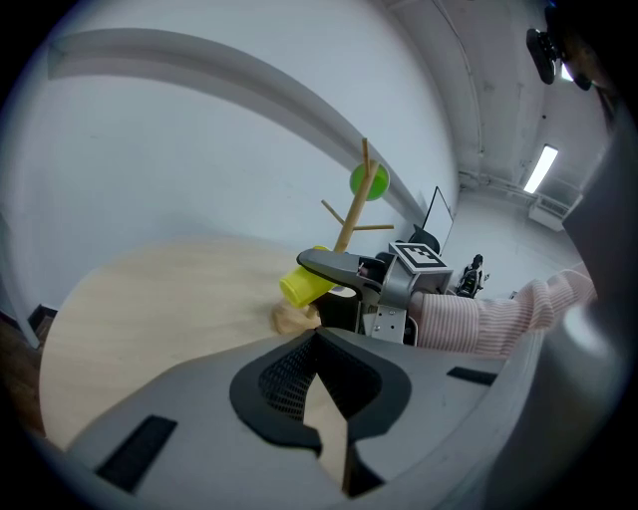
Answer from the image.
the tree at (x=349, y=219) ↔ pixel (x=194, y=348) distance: 12.3 in.
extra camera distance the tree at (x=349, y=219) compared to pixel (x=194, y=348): 4.0 in.
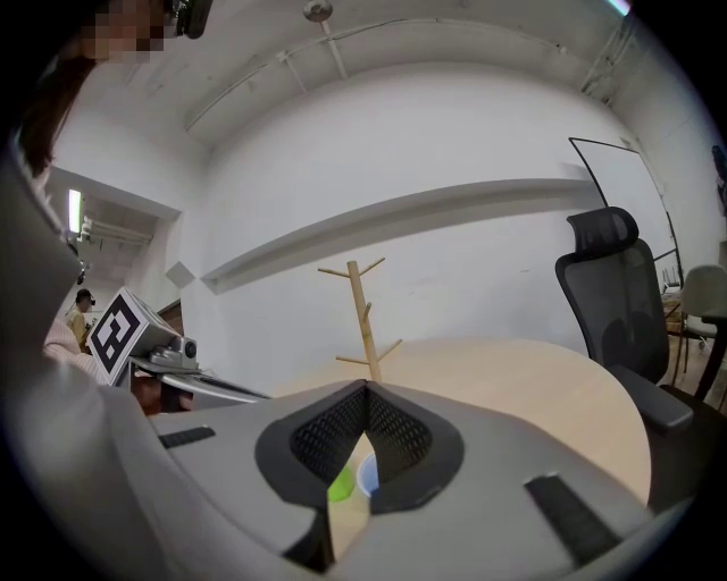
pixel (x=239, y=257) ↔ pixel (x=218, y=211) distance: 22.7 in.
